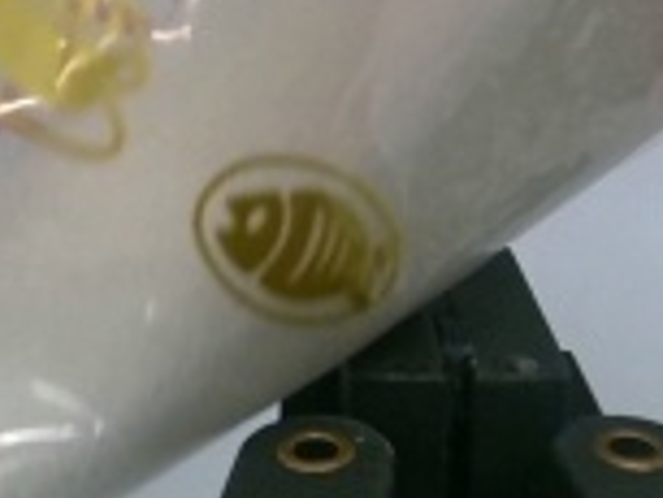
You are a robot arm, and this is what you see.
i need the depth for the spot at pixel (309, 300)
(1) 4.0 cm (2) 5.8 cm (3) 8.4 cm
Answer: 3
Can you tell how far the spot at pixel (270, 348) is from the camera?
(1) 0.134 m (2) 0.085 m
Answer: 2
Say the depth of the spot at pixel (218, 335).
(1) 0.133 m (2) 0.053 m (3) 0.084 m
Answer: 3
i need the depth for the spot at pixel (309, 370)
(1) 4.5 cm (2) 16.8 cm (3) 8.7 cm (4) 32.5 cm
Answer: 3
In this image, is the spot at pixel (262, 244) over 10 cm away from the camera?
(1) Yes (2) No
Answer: 2
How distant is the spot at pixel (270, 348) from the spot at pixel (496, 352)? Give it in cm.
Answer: 2.0 cm
